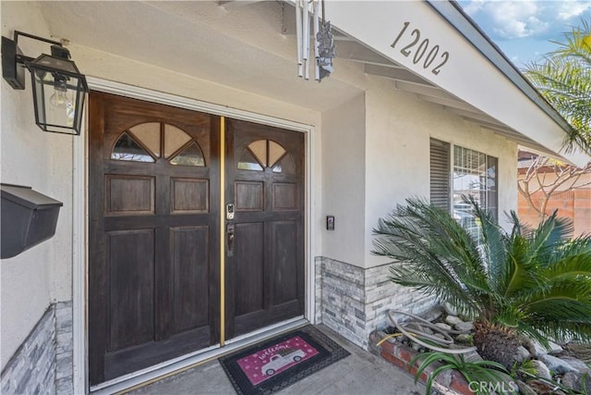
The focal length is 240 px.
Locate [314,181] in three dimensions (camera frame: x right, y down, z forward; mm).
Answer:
(242, -201, 3104)

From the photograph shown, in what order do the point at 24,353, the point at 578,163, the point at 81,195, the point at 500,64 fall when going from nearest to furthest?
1. the point at 24,353
2. the point at 81,195
3. the point at 500,64
4. the point at 578,163

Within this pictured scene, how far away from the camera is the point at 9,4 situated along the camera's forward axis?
118cm

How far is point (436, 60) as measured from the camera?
75.6 inches

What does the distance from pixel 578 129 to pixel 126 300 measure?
657 centimetres

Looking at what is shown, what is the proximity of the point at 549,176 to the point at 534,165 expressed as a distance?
1345mm

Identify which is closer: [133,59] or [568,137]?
[133,59]

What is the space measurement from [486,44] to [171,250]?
138 inches

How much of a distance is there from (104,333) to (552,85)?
653 cm

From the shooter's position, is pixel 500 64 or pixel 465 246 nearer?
pixel 465 246

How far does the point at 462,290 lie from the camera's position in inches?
83.1

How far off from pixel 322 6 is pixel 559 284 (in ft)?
7.95

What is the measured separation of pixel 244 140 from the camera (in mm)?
2660

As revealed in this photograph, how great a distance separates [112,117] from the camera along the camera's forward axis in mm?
2021

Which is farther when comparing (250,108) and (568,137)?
(568,137)

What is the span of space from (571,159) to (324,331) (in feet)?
18.1

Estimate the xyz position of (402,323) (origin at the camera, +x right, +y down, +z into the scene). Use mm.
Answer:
(1232, 1451, 2805)

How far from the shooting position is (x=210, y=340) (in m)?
2.44

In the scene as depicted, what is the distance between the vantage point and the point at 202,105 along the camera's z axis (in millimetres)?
2367

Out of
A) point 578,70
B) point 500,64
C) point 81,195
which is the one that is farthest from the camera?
point 578,70

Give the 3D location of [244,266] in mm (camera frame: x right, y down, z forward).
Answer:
(-562, 759, 2662)

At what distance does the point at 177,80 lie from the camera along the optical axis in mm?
2236

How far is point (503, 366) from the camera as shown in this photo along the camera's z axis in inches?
78.3
